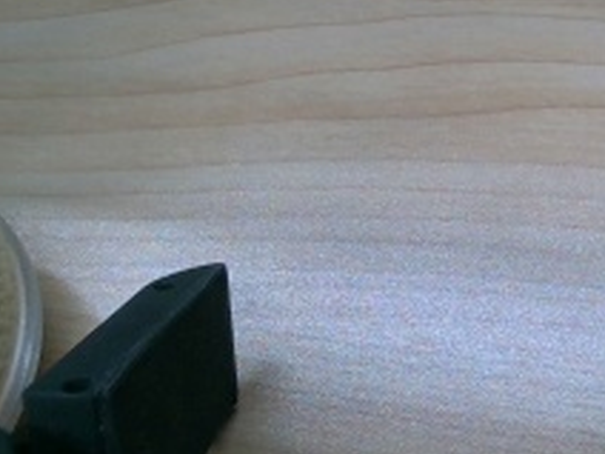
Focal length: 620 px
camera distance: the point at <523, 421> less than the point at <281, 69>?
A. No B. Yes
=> B
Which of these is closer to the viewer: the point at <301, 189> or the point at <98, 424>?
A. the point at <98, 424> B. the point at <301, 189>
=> A
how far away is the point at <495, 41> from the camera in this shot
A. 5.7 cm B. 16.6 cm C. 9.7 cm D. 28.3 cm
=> B
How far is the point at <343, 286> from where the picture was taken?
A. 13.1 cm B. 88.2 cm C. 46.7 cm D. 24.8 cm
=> A
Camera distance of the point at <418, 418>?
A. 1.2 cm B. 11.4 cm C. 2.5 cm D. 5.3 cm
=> B
